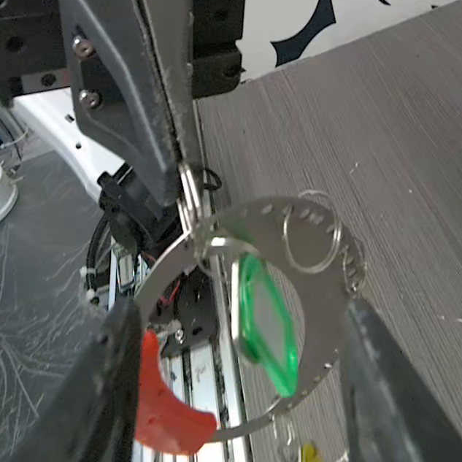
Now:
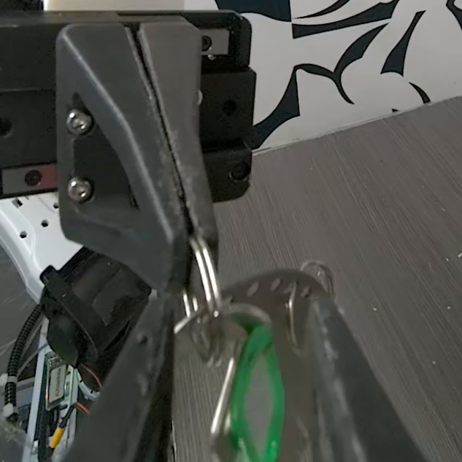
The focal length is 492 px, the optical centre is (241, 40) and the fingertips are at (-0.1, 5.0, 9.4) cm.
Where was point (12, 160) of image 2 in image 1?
[28, 69]
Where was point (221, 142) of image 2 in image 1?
[213, 46]
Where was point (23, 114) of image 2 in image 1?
[33, 33]
